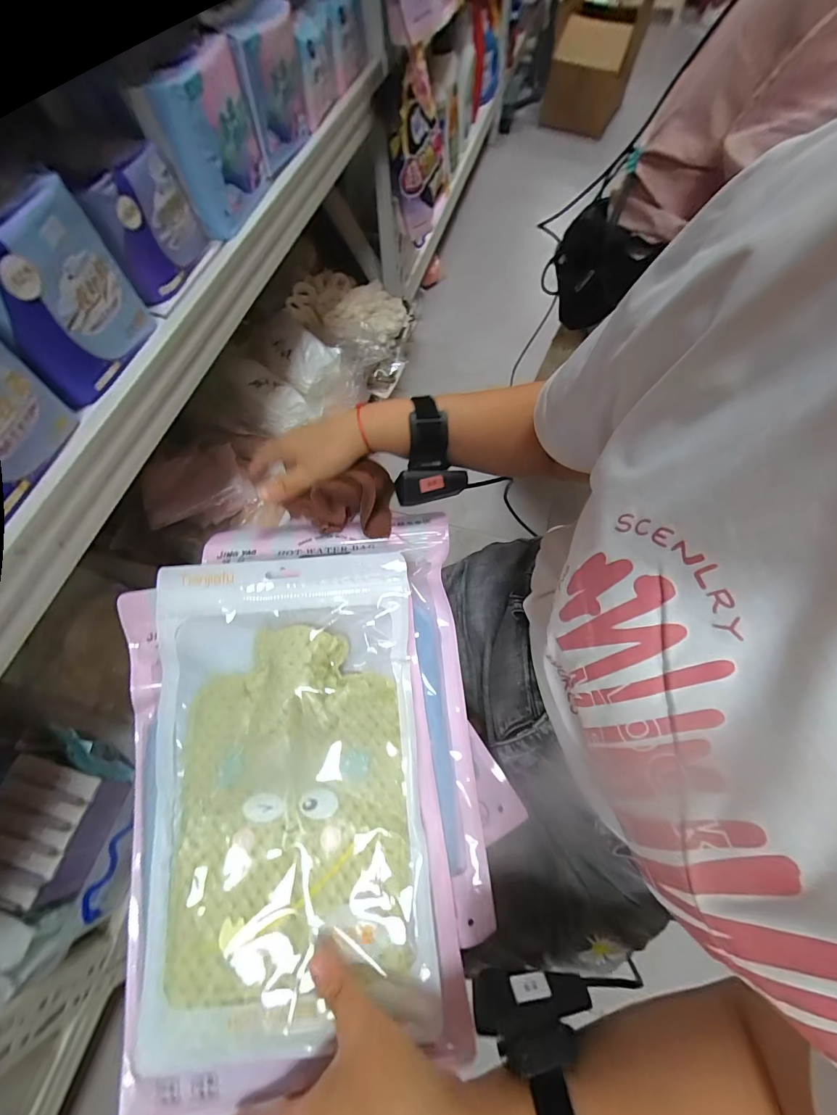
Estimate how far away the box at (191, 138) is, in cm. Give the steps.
Opposite edges: (161, 70), (251, 214)
True size ≈ 17.5 cm
Size in the image = √((251 − 161)² + (214 − 70)²) = 170 px
Focal length ≈ 410 px
Distance from the camera = focal length × true size / size in the image = 410 × 17.5 / 170 = 42.2 cm
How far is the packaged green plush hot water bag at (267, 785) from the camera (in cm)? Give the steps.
Opposite edges: (254, 561), (291, 1065)
True size ≈ 39.2 cm
Size in the image = √((291 − 254)² + (1065 − 561)²) = 505 px
Distance from the camera = focal length × true size / size in the image = 410 × 39.2 / 505 = 31.8 cm
